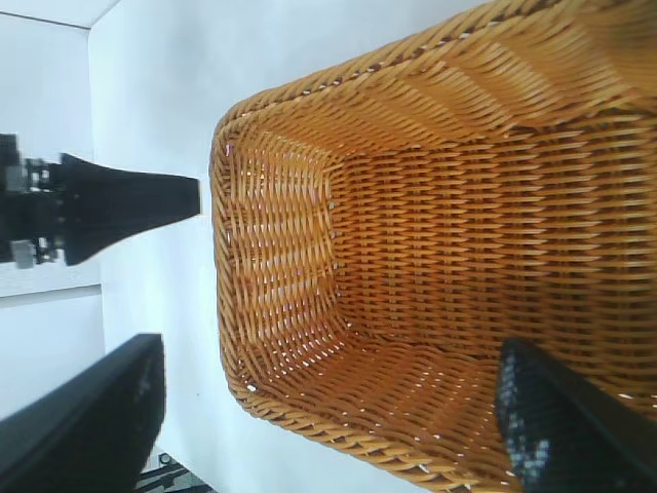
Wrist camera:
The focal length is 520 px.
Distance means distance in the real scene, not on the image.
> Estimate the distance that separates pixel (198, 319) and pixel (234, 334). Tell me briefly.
As the crow flies, pixel (198, 319) to pixel (234, 334) is 250mm.
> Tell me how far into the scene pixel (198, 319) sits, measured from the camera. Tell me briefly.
The depth at pixel (198, 319) is 560mm.
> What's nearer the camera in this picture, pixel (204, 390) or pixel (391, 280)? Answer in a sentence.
Checking pixel (204, 390) against pixel (391, 280), the one with less depth is pixel (391, 280).
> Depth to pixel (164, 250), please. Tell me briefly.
The camera sees pixel (164, 250) at a depth of 614mm.
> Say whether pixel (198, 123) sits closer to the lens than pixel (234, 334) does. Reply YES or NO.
NO
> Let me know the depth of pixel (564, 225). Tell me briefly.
Pixel (564, 225) appears at a camera distance of 246mm.
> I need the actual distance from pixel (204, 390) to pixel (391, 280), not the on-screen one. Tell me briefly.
A string stretched from pixel (204, 390) to pixel (391, 280) would measure 322mm.
